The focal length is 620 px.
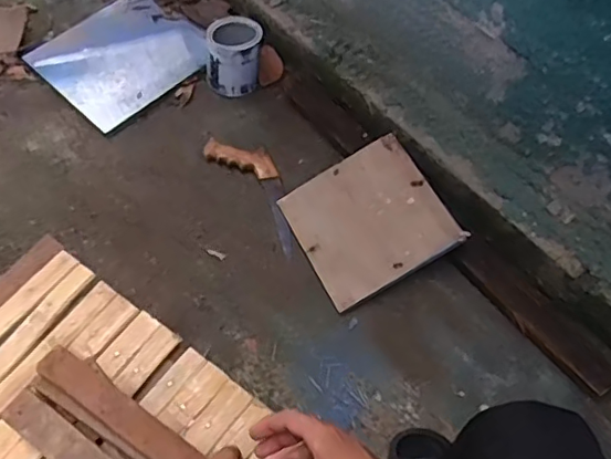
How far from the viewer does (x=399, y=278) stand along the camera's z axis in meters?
1.047

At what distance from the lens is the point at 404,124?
1.121 metres

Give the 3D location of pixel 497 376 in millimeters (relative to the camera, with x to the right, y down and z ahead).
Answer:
(312, 239, 1002)

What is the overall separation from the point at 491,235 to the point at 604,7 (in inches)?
17.55

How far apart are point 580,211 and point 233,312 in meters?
0.600

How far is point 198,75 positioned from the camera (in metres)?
1.304

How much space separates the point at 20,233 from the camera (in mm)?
1155

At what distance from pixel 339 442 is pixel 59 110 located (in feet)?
3.495

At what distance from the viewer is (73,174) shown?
121.4cm

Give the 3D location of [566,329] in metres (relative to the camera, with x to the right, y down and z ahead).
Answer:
(0.432, 0.165, 1.018)

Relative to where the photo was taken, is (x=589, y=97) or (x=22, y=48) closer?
(x=589, y=97)

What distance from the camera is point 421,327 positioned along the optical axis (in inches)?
41.11

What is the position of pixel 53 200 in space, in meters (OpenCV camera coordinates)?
(-0.483, -0.055, 1.188)

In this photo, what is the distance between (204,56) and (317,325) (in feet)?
2.065

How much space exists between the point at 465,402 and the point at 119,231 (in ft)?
2.234

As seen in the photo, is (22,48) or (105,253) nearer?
(105,253)

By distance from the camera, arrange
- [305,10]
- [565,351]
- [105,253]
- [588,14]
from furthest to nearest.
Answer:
[305,10]
[105,253]
[565,351]
[588,14]

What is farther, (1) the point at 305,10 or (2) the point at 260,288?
(1) the point at 305,10

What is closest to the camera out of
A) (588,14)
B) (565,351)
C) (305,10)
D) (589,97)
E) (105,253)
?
(588,14)

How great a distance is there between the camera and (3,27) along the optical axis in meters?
1.378

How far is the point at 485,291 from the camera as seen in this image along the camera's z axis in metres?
1.060

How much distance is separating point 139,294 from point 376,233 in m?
0.429

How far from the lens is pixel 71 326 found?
2.097 feet
